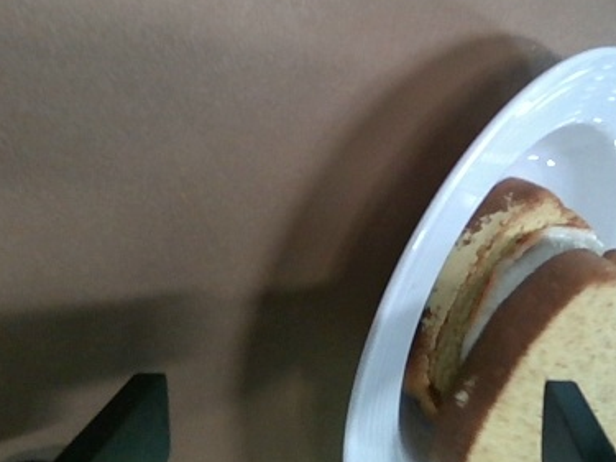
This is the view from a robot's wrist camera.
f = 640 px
- In which vertical direction, as seen in the image, should the gripper move to get closer to the plate seen at 585,132?
= up
- If a person nudged the plate seen at 585,132 into line with the gripper, toward which side of the image would they nudge it?
= left
- Which sideways move, left or right, gets the gripper away from the bread seen at 608,323?
= left
- In the image, going from the plate seen at 585,132 to the bread seen at 608,323, is the direction up or down?
= down
